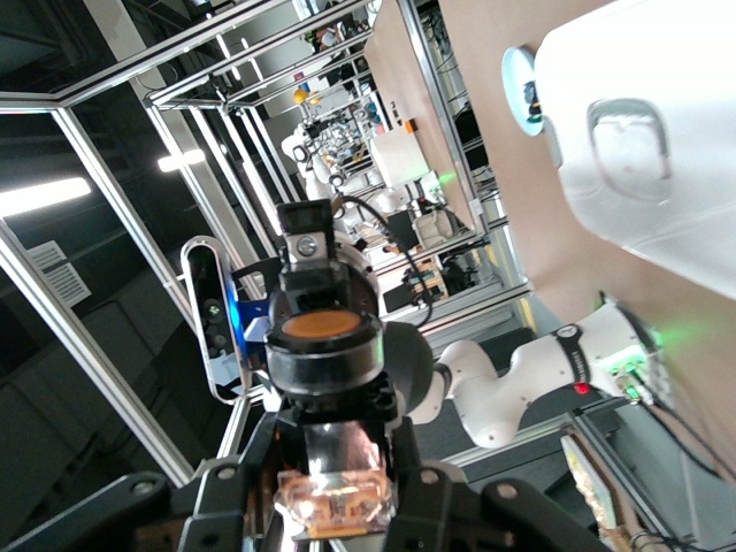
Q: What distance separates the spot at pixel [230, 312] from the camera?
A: 368 millimeters
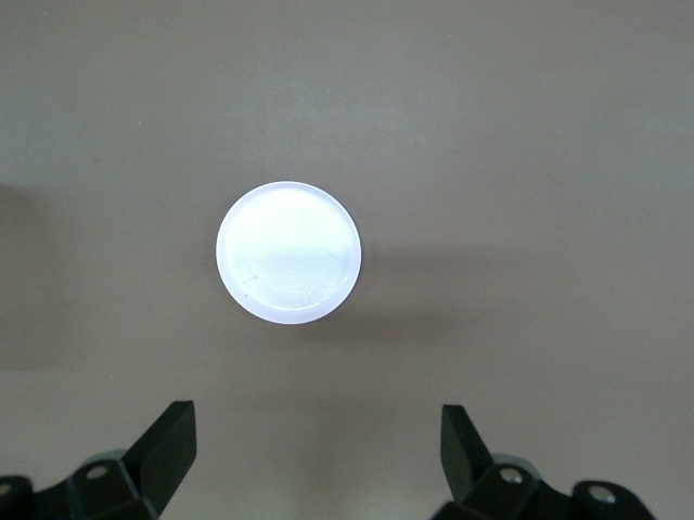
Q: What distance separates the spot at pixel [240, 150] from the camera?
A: 531 millimeters
